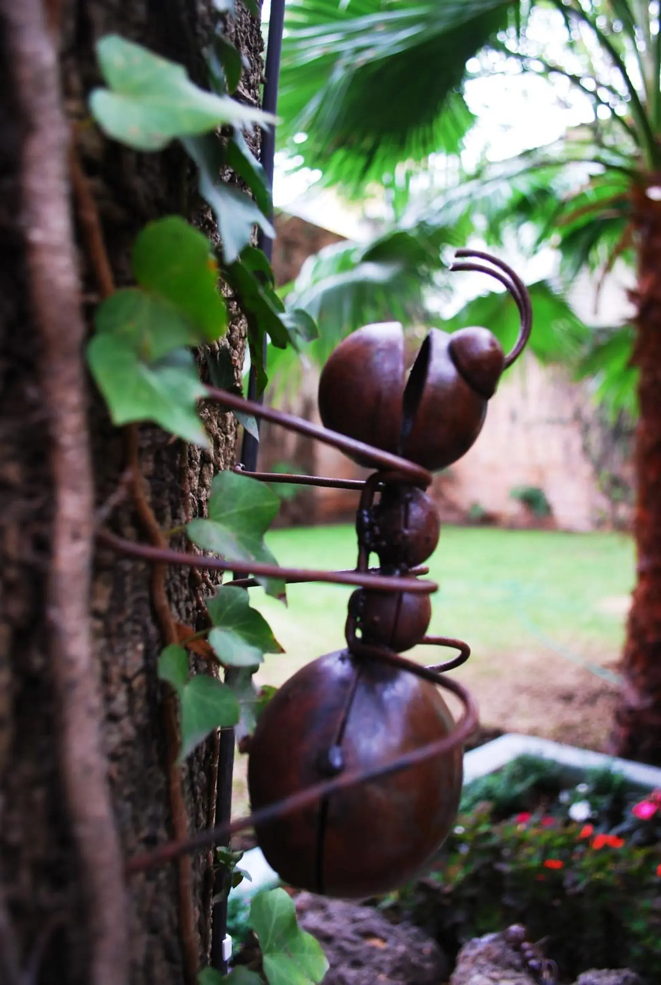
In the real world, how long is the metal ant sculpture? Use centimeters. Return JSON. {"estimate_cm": 32.9}
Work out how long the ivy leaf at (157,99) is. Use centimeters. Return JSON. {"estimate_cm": 7.3}
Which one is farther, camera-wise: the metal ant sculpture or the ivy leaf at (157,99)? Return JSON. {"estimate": "metal ant sculpture"}
